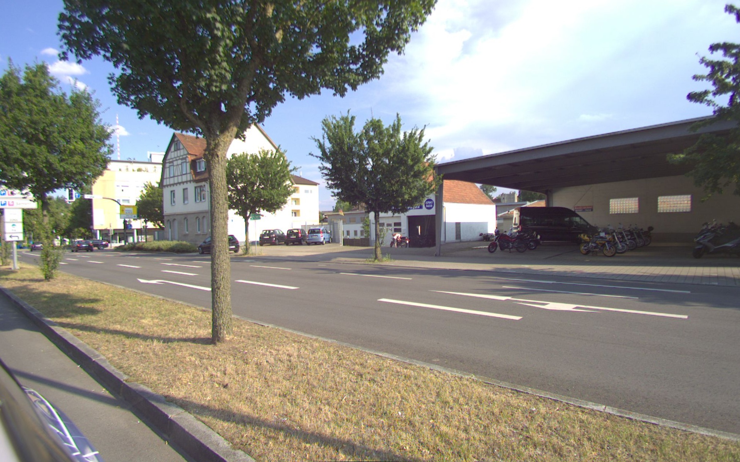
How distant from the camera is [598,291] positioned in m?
9.08

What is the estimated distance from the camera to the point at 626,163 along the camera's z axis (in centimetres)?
2181

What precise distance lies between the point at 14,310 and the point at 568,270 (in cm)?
1550

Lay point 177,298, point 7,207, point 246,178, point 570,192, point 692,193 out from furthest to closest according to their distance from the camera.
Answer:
point 570,192 > point 692,193 > point 246,178 > point 7,207 > point 177,298

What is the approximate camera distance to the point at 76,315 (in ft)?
21.3

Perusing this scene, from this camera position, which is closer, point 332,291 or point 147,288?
point 332,291

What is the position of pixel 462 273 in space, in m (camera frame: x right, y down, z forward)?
(3.51, 1.53, 13.74)

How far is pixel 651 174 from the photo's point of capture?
90.0 ft

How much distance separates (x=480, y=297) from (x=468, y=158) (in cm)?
1197

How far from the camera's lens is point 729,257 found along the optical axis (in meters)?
15.4

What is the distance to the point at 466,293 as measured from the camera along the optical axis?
9.04 m

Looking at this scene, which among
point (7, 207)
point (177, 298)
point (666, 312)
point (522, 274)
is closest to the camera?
point (666, 312)

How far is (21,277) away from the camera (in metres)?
13.9

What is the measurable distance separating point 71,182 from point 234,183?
16868 mm

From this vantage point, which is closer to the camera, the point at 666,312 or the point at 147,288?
the point at 666,312

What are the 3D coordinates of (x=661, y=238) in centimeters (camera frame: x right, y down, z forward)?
(2310, 65, 2990)

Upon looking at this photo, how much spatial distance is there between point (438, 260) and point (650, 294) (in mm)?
10646

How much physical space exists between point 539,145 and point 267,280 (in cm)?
1294

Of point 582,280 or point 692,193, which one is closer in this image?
point 582,280

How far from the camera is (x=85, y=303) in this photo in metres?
7.68

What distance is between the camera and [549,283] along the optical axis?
10542 mm

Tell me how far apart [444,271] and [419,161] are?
5069 mm

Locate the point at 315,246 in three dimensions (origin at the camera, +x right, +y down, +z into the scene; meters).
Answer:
(-4.41, 1.48, 34.59)
